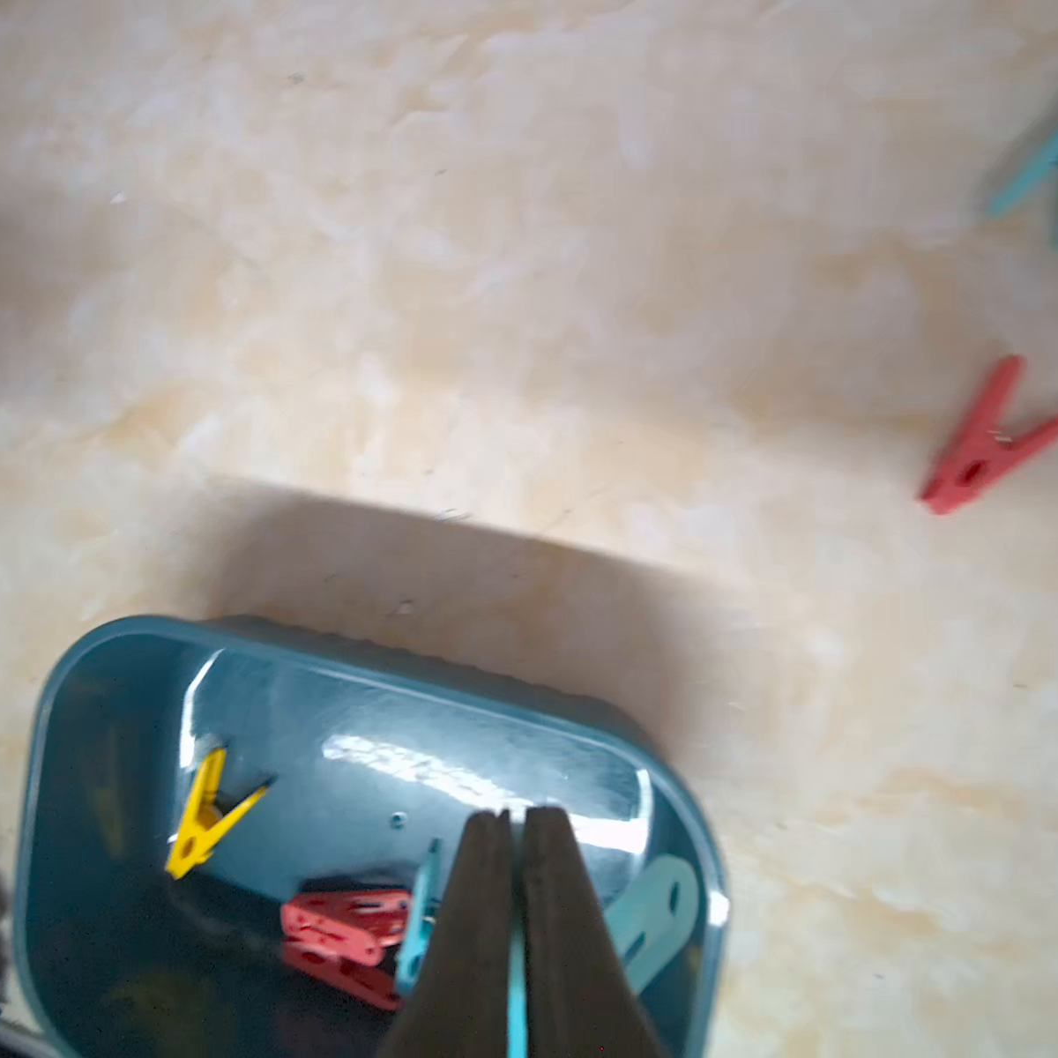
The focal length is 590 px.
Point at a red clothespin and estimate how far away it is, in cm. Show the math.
Position in the image: (343, 923)
Endpoints: (283, 931), (406, 927)
Size in pixels = √((406 - 283)² + (931 - 927)²) = 123 px
Actual size ≈ 5.4 cm
Distance = focal length × actual size / size in pixels = 590 × 5.4 / 123 = 25.9 cm
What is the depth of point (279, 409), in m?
0.268
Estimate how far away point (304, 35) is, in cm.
26.2
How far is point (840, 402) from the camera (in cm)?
22.8
